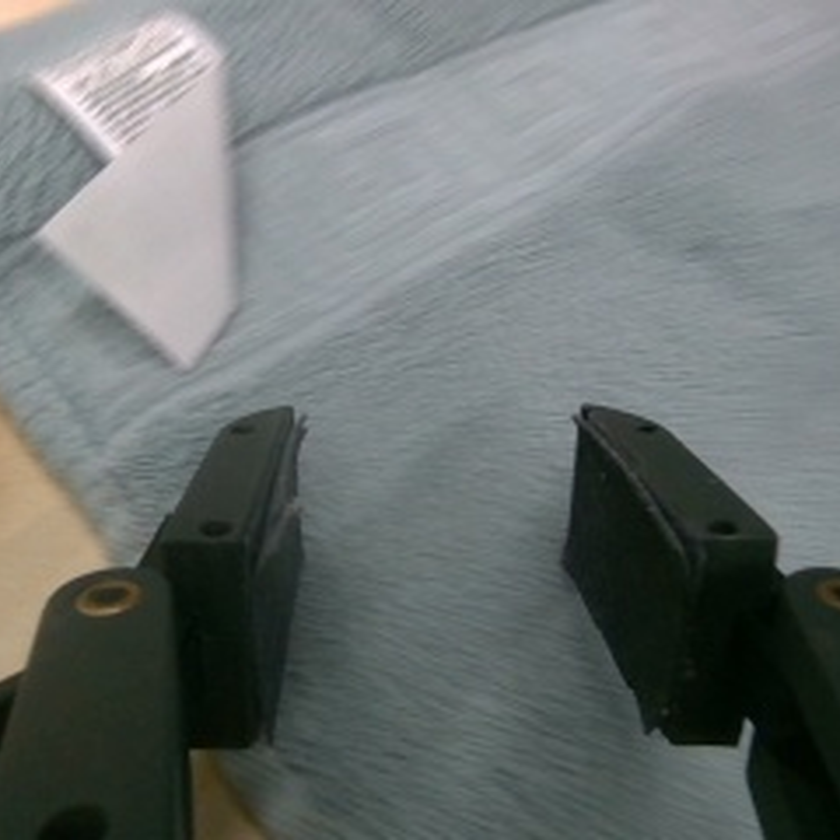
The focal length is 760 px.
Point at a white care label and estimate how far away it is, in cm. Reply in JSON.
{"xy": [138, 236], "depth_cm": 13.5}
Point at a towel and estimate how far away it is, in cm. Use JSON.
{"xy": [722, 218], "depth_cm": 18.2}
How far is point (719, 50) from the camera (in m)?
0.218
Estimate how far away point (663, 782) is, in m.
0.097
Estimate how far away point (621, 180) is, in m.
0.181
